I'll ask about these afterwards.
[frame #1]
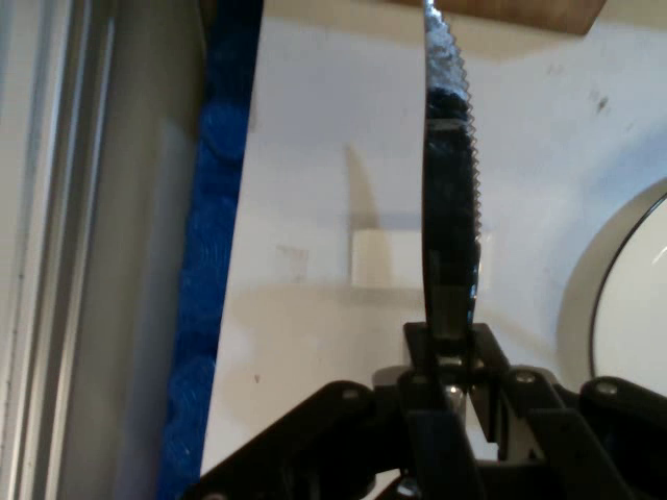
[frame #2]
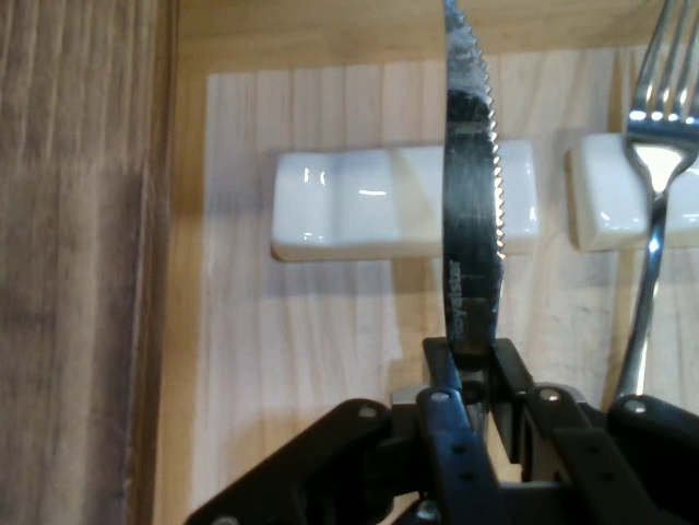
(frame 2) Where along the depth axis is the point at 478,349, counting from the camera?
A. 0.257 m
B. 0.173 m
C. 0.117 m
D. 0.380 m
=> B
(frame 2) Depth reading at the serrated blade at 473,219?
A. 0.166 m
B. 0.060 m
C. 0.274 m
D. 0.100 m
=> A
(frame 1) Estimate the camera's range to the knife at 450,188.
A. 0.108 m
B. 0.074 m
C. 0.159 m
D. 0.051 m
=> C
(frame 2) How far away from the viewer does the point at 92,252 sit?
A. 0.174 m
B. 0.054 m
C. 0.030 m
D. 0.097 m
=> A
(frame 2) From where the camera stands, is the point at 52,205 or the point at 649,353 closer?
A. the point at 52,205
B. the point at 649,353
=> A
